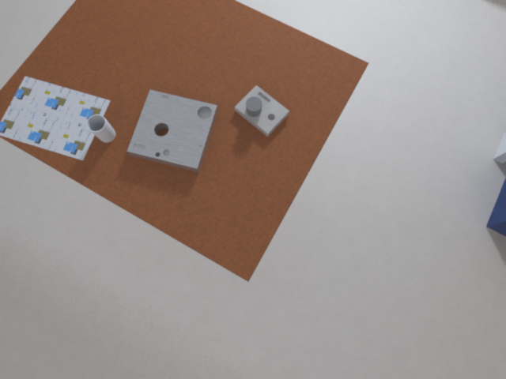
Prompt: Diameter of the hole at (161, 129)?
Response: 4 centimeters

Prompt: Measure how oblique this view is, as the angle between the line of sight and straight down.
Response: 15 deg

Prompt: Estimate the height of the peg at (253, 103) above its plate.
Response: 4 centimeters

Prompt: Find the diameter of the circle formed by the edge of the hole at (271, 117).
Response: 2 centimeters

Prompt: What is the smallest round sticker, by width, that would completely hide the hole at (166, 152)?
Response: 2 centimeters

